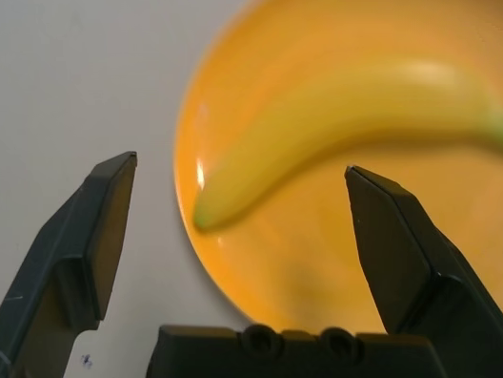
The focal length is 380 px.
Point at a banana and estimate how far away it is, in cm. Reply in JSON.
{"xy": [395, 100], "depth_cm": 17.5}
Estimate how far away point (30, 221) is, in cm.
30.8
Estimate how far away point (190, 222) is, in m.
0.210
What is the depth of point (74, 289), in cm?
8.2
